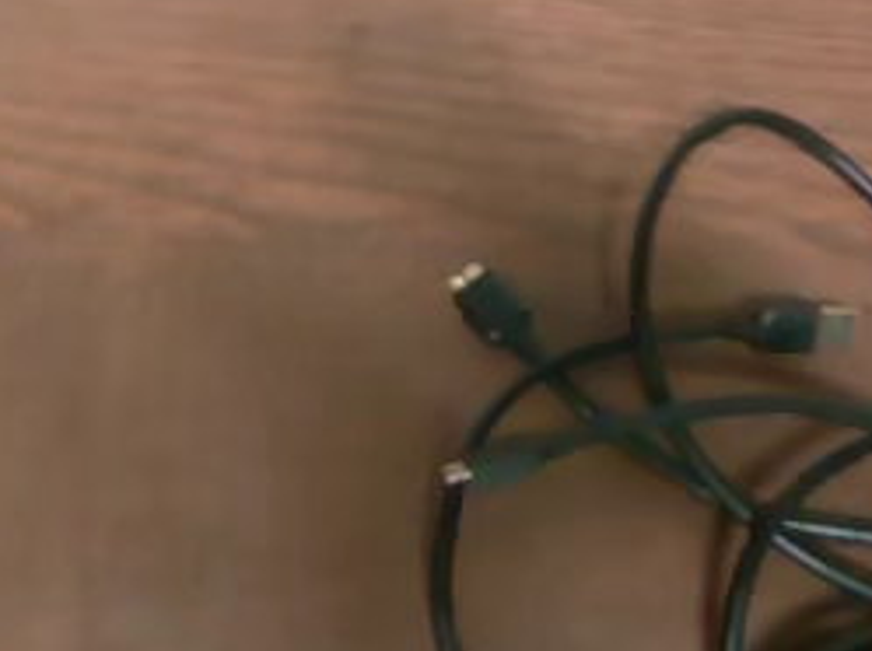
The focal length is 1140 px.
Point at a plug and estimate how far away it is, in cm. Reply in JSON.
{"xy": [786, 323], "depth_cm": 33.9}
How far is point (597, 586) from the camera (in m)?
0.308
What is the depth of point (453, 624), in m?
0.297
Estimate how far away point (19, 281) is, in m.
0.344
